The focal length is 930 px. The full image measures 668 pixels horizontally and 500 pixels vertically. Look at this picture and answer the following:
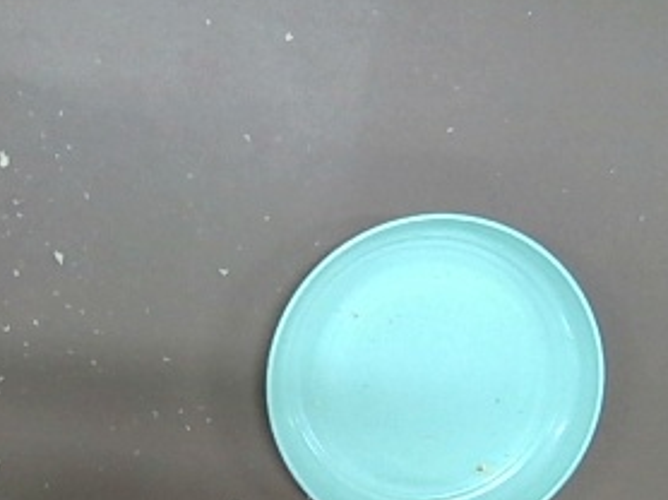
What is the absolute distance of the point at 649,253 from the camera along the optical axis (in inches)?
23.47

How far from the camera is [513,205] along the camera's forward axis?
1.903ft

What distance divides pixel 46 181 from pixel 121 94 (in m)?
0.07

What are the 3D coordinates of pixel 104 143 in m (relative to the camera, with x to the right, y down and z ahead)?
(-0.135, -0.063, 0.538)

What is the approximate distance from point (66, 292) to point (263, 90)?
167 mm

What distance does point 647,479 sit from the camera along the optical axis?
608 mm

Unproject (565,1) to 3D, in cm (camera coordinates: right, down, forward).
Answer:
(13.2, -14.4, 57.5)

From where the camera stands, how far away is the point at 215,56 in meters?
0.55

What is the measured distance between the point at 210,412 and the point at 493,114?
245 millimetres

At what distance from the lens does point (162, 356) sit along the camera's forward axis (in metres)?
0.55

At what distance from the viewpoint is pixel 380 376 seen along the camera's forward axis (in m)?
0.57

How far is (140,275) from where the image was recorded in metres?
0.55

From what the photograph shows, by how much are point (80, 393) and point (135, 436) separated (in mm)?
43

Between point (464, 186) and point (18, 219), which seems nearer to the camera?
point (18, 219)

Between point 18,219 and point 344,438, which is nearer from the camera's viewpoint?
point 18,219

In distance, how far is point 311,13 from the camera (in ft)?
1.81

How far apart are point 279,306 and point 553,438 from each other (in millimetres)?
185

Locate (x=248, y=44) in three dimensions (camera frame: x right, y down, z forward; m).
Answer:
(-0.051, -0.119, 0.547)

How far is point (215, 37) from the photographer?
0.54 metres

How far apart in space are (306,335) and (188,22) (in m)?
0.20
